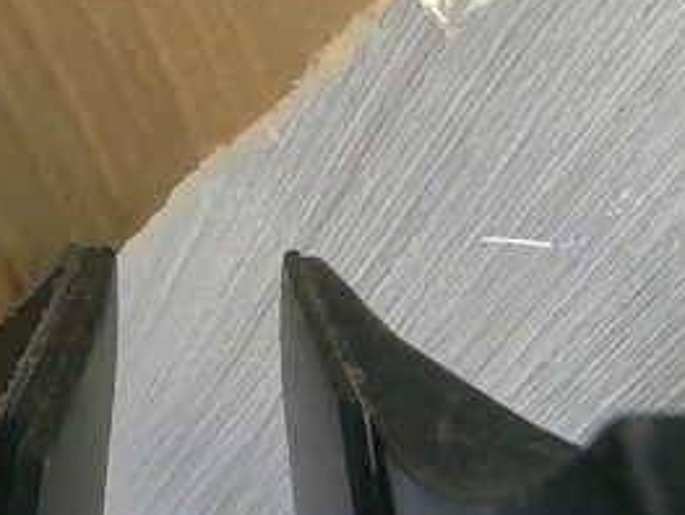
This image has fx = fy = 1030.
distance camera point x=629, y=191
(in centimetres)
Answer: It's about 34.6 centimetres away.
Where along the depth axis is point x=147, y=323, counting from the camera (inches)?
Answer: 18.1 inches from the camera.
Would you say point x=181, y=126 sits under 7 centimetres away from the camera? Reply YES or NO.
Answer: NO
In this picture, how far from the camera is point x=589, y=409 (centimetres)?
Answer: About 40.2 centimetres from the camera.
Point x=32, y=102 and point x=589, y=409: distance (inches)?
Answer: That's roughly 12.1 inches.
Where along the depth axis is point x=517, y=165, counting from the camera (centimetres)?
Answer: I'd say 35.4 centimetres.
